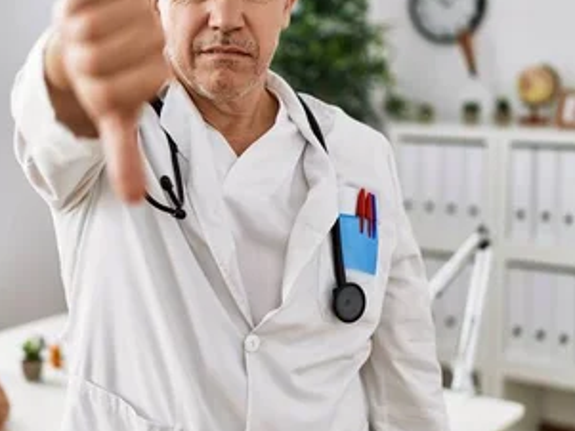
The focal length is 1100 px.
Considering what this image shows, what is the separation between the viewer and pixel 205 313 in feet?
4.05

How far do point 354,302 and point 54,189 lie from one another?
1.31 feet

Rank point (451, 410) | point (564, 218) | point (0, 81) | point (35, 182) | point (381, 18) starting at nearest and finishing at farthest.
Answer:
point (35, 182) < point (451, 410) < point (0, 81) < point (564, 218) < point (381, 18)

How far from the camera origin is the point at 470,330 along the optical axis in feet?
9.75

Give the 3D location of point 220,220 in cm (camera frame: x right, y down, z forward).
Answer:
(-8, 1, 124)

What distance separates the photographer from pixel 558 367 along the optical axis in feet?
13.9

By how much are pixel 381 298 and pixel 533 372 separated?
120 inches

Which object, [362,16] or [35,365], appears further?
[362,16]

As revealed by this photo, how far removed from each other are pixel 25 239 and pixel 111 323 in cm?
258

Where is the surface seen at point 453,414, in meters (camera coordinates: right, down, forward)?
(0.40, 0.48, 2.72)

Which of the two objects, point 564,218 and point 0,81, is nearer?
point 0,81

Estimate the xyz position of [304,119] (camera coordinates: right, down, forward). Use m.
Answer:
(0.02, -0.12, 1.37)

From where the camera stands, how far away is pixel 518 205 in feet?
14.0

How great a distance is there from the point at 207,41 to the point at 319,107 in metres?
0.28

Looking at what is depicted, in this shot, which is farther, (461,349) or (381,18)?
(381,18)

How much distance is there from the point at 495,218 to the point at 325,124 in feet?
9.76

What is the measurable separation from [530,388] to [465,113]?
116cm

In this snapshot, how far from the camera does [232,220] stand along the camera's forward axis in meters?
1.28

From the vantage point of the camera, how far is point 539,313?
4.27 metres

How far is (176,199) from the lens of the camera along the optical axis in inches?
48.0

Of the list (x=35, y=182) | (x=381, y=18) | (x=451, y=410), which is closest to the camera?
(x=35, y=182)

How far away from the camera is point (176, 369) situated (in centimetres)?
123

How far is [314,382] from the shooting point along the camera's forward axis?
1327 mm
